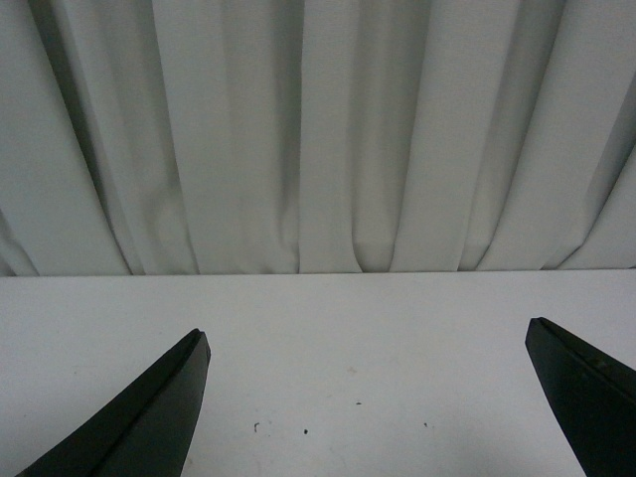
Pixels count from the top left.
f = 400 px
Query: Of point (604,196) and point (281,112), which sits deeper in the scene?
Result: Point (604,196)
Query: Which is farther away in this picture, point (228,85) or point (80,136)?
Result: Point (80,136)
Query: Is point (232,166) less than 20 cm away from where the picture was taken?
Result: No
